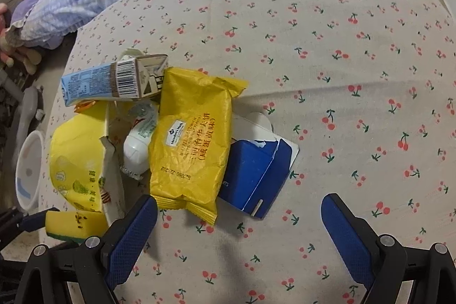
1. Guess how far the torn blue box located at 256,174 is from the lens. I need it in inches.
6.4 in
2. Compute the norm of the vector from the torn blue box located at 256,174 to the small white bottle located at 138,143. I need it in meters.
0.110 m
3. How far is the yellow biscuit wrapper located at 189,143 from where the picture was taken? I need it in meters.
0.164 m
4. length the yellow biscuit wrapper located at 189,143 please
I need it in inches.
4.2 in
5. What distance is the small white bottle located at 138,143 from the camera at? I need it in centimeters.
18.4 cm
